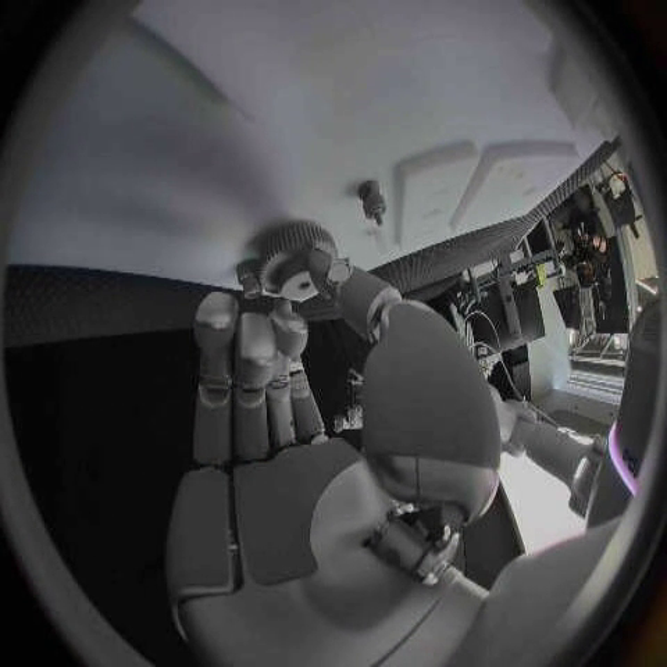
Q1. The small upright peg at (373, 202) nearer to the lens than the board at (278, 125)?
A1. No.

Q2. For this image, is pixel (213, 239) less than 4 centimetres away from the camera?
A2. No.

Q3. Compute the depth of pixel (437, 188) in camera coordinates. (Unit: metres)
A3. Approximately 0.097 metres.

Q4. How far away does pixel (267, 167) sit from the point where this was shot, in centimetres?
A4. 6.7 centimetres or so.

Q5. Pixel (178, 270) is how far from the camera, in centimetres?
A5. It's about 10.4 centimetres away.

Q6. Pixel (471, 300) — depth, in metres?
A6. 0.939 metres, roughly.

